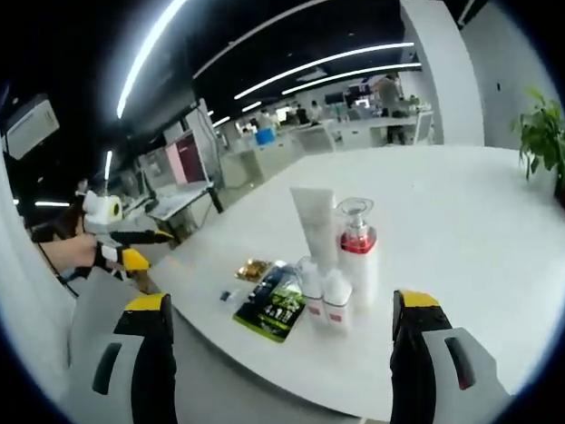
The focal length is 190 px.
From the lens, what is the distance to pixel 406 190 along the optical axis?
49.3 cm

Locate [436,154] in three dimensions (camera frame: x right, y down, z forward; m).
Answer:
(0.730, -0.269, 0.663)

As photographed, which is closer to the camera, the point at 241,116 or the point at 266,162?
the point at 266,162

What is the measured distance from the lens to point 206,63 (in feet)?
8.23

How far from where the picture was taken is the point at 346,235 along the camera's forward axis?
0.20m

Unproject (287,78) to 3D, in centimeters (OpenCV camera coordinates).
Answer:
(11.9, -338.4, 403.7)

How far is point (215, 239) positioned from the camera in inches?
23.55

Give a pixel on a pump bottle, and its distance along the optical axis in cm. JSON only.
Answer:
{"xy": [359, 251], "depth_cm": 19.1}

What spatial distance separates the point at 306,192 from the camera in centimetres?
21.3

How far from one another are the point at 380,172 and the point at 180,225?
185.3 centimetres

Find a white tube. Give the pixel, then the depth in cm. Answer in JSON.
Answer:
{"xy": [316, 223], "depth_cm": 21.9}

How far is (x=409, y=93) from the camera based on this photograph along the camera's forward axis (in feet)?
10.93

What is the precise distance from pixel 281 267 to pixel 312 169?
693 mm

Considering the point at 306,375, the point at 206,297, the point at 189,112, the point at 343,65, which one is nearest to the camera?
the point at 306,375

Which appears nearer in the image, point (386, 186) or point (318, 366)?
point (318, 366)

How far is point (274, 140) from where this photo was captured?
3134mm

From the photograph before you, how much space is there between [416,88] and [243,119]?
185.78 inches

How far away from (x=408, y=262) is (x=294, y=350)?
0.787 feet

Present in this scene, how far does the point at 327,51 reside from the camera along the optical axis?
9.984ft
